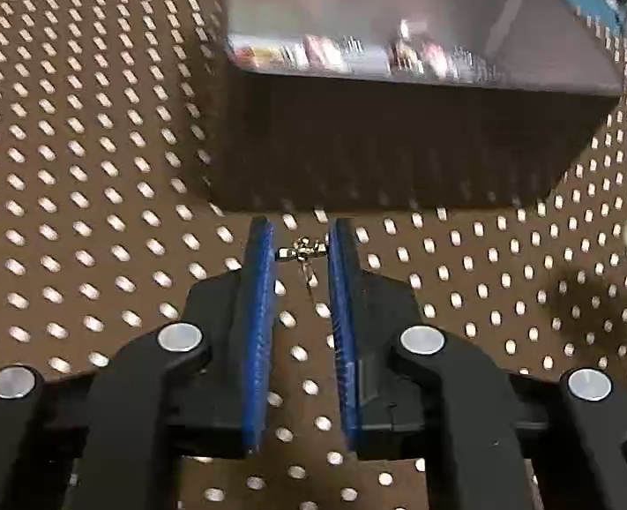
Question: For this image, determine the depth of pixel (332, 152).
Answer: 155 millimetres

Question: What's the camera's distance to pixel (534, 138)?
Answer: 170 millimetres

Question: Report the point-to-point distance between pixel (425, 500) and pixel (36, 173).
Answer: 168 millimetres

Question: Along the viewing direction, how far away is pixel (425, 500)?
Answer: 151 millimetres

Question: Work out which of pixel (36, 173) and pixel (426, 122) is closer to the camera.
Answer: pixel (426, 122)

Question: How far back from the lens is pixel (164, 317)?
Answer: 164 millimetres

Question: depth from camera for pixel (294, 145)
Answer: 151 millimetres

